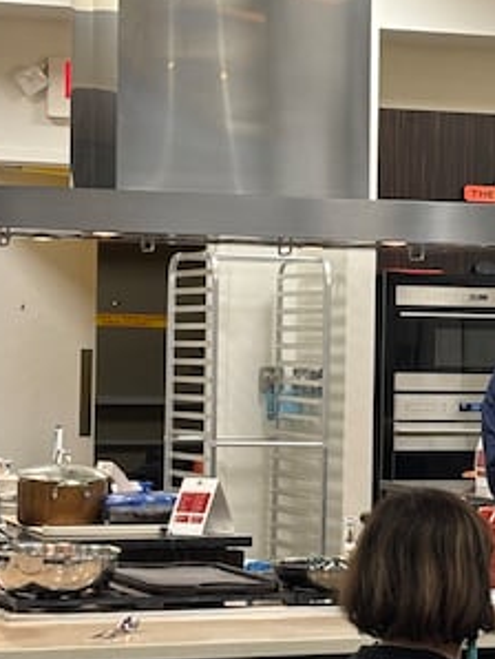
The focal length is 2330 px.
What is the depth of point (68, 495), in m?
7.004
